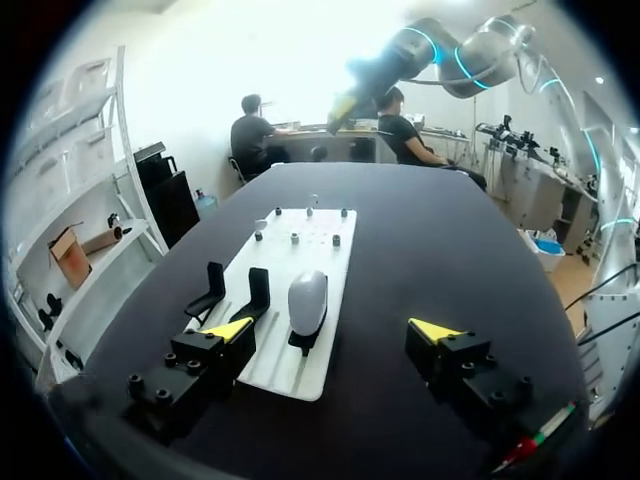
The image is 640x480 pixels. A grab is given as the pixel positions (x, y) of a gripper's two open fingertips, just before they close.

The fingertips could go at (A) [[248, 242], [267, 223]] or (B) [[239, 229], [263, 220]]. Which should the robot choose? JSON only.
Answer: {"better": "A", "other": "misses"}

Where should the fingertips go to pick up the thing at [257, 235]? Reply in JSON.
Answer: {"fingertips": [[250, 240], [269, 227]]}

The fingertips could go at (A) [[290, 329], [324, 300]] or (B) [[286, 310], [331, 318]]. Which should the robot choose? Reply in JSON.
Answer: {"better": "B", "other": "finger_hits_object"}

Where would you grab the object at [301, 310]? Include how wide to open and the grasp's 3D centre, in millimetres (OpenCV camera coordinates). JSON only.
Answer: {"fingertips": [[281, 310], [336, 318]], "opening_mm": 46, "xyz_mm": [-17, 57, 163]}

